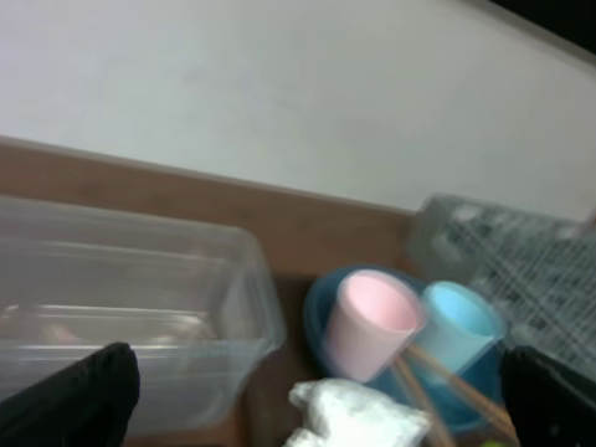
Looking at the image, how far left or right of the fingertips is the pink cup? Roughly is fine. Roughly 4 centimetres right.
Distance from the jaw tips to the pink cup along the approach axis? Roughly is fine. 19 centimetres.
